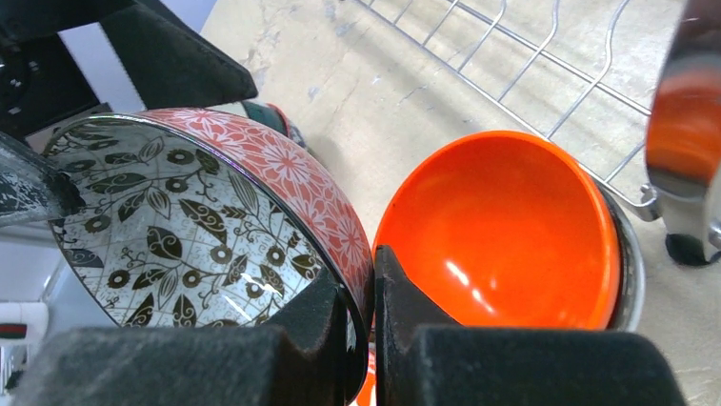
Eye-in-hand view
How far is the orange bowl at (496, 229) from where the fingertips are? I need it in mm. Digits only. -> 82
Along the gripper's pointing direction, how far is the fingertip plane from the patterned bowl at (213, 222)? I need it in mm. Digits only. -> 15
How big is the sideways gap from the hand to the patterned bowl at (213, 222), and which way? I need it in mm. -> 57 to the left
